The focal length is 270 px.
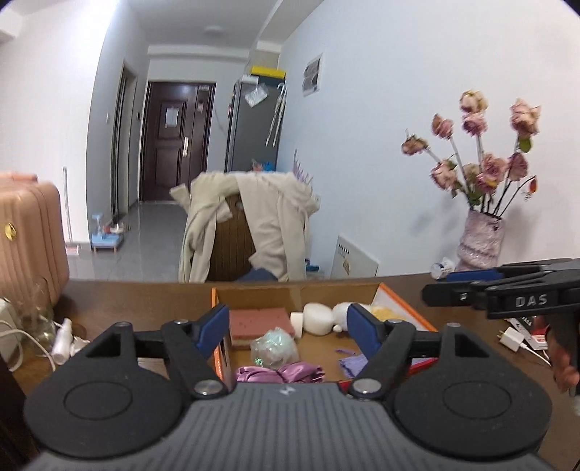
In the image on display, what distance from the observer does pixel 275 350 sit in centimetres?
33.1

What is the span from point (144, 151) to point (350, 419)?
4692 millimetres

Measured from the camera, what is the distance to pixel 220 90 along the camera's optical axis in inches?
149.87

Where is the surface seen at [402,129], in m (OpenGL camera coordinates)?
(0.491, 0.488, -1.034)

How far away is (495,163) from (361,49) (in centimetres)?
123.8

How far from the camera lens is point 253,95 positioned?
8.341 ft

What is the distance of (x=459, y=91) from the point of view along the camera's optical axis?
0.705 metres

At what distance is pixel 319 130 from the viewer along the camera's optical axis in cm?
183.8

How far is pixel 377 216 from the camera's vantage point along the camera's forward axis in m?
1.238

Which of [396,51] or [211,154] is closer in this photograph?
[396,51]

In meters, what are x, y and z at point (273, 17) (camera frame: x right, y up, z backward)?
(-0.169, 2.364, -2.126)

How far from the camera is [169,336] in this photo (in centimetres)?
8.5

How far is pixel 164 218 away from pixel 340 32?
3019 millimetres

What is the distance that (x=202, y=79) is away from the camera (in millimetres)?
3648

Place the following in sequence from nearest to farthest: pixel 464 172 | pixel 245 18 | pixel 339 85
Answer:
pixel 464 172 < pixel 339 85 < pixel 245 18

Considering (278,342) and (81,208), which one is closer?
(278,342)

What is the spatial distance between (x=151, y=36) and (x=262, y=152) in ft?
8.432

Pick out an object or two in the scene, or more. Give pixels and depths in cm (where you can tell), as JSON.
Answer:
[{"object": "glass jar", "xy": [38, 319]}, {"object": "coat-draped chair", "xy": [250, 225], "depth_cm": 105.1}, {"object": "lilac cloth", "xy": [353, 364], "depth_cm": 35.5}, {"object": "open cardboard box", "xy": [297, 290], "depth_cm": 46.5}, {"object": "purple satin scrunchie", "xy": [279, 373], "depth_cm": 30.4}, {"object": "white charger", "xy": [513, 339], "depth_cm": 39.7}]
